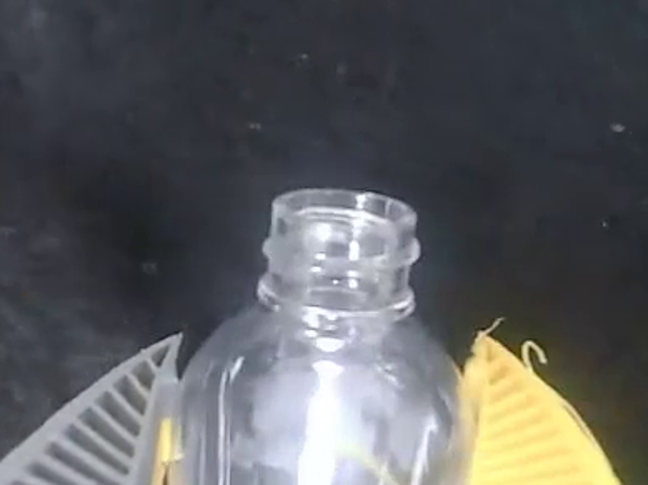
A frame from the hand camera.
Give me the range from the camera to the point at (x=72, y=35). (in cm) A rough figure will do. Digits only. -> 12
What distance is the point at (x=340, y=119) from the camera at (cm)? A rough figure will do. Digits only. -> 12
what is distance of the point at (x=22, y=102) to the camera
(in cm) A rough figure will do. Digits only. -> 12
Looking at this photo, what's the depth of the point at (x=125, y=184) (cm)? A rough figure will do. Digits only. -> 12
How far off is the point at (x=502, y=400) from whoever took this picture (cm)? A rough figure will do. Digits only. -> 11
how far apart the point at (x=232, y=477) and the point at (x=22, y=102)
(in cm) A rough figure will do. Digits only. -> 7
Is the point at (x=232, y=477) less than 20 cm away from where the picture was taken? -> Yes
